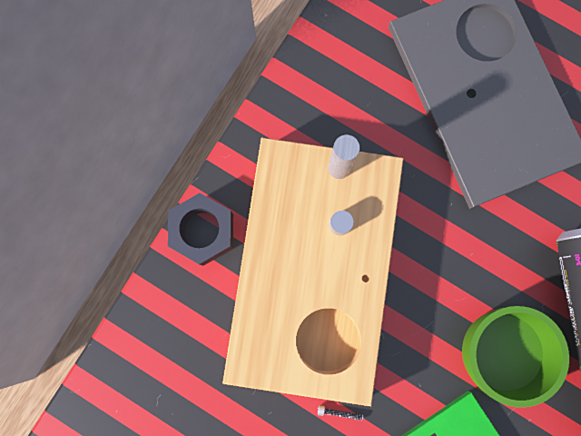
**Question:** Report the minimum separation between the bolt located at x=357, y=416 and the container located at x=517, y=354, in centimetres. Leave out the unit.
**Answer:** 7.0

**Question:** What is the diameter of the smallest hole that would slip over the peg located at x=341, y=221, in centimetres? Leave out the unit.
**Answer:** 1.3

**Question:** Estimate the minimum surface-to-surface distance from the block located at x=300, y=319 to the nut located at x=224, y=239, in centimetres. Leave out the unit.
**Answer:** 0.9

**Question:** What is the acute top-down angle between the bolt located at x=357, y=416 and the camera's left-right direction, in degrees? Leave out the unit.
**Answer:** 9

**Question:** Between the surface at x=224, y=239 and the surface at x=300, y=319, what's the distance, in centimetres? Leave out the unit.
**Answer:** 6.8

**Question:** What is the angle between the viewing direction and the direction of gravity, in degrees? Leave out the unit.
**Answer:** 7

